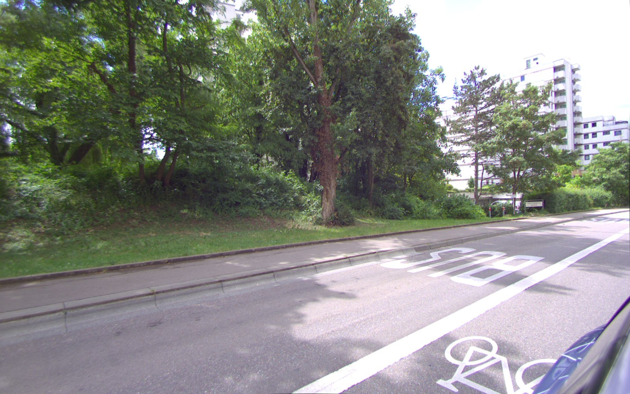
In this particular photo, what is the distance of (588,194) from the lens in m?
30.3

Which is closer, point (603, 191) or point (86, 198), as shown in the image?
point (86, 198)

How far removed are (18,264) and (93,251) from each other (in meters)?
1.70

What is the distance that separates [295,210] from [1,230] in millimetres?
9516

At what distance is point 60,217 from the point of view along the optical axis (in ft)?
32.4

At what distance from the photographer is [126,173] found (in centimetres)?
1372

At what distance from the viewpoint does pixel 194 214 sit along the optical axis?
1221 centimetres

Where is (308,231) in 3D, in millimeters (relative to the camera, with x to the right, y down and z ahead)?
(-69, 1222, 10847)

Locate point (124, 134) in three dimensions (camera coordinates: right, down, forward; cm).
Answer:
(-636, -193, 1114)

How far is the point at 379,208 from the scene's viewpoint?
18934 mm

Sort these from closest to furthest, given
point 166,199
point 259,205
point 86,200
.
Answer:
point 86,200
point 166,199
point 259,205

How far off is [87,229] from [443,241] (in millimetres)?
10662

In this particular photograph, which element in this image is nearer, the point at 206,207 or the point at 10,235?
the point at 10,235

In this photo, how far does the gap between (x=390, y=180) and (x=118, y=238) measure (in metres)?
15.8

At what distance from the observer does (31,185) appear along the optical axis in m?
11.3

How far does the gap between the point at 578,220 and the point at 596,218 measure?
212 cm

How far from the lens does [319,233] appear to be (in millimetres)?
10418

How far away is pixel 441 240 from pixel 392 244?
6.23 ft

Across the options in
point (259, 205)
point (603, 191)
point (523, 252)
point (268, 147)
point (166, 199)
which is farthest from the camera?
point (603, 191)

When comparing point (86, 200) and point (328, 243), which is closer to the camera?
point (328, 243)

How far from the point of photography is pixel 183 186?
14.2 meters

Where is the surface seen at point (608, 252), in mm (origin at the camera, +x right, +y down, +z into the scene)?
(7675, 1473, 8407)

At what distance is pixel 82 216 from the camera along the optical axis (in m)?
10.3
